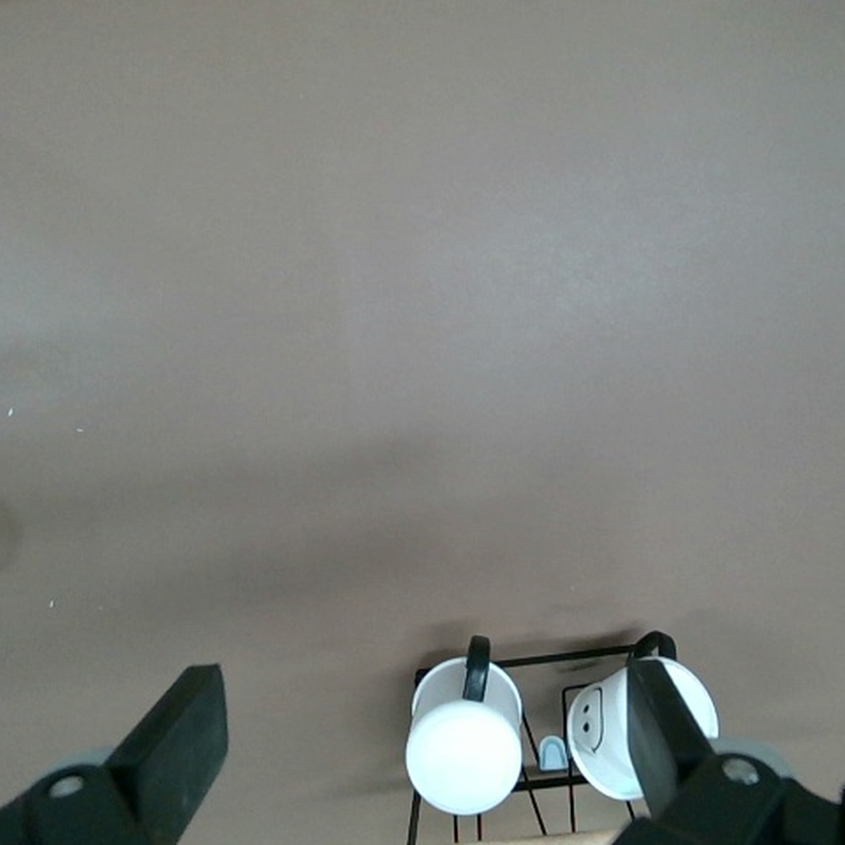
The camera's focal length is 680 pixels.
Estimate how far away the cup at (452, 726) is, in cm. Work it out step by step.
Physical span ~ 8.1 cm
Edge pixels: (411, 726), (518, 726)
Apparent span = 518 - 411 = 107 px
Distance from the camera = focal length * physical span / apparent span = 680 * 8.1 / 107 = 51.5 cm
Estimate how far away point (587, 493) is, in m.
0.625
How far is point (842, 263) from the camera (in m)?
0.597
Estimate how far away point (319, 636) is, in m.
0.644
